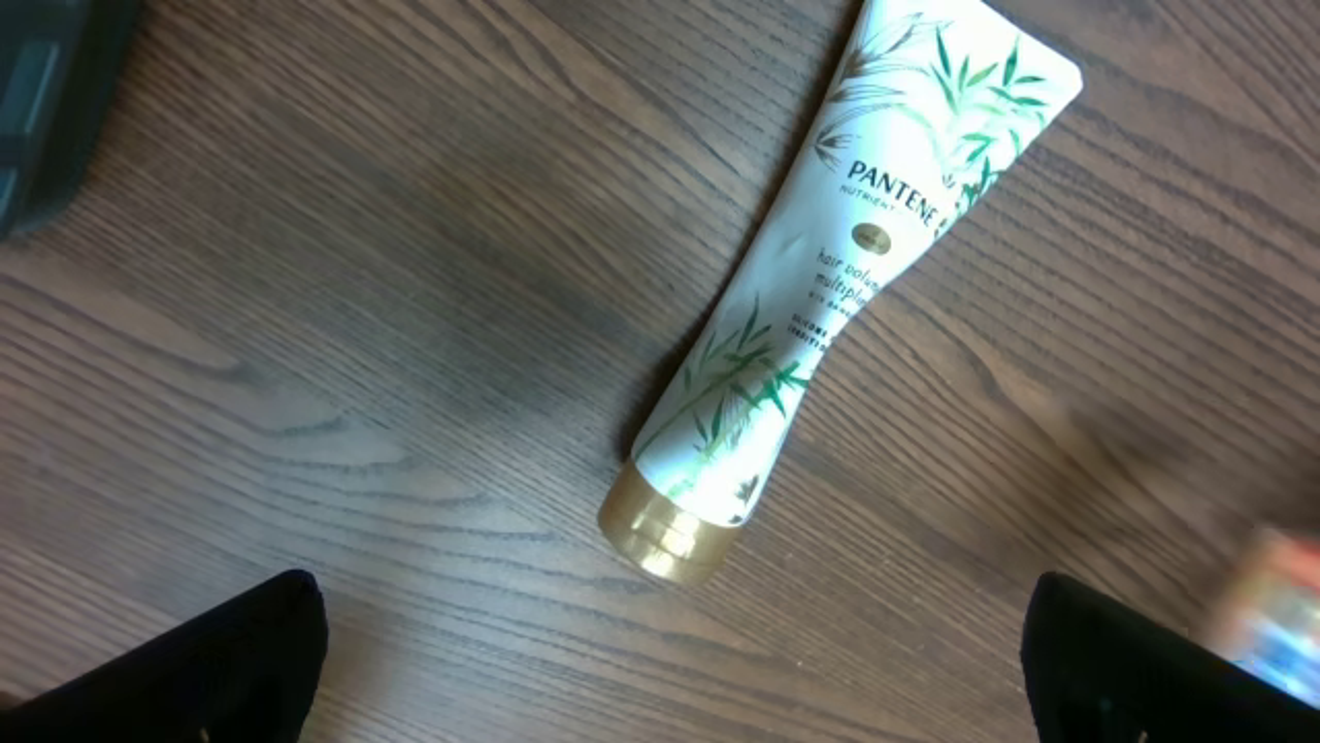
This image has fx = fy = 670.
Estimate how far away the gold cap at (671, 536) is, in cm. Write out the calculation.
True span: about 4.5 cm
Edges: (607, 497), (718, 566)
Span in pixels = sqrt((718 - 607)^2 + (566 - 497)^2) = 131 px
Depth = focal length * true span / span in pixels = 670 * 4.5 / 131 = 23.0 cm
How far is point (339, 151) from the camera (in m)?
0.225
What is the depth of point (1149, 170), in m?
0.244
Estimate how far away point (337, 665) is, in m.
0.295
